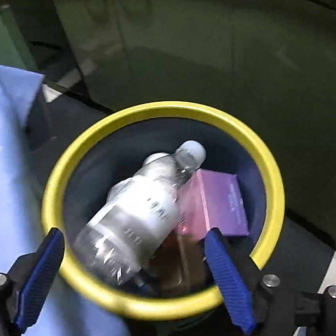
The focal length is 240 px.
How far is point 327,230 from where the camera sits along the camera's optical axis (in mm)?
739

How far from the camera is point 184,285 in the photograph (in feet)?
0.69

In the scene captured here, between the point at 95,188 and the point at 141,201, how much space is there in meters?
0.10

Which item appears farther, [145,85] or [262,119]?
[145,85]

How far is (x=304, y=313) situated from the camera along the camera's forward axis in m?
0.06

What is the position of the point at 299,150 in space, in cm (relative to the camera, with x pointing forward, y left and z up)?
(61.4, -37.6, 4.8)

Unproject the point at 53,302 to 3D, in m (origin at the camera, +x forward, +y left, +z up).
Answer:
(0.129, 0.073, -0.090)

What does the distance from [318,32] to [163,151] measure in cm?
39.7

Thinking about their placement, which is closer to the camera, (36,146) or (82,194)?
(82,194)

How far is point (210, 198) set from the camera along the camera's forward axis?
25.4cm

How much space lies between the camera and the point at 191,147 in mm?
282

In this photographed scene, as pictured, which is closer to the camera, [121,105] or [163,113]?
[163,113]

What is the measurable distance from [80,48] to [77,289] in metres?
1.05

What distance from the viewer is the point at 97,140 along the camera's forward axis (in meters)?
0.28

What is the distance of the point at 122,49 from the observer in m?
0.79

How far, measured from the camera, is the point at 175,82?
75.7 centimetres

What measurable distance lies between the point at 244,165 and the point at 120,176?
0.534 ft
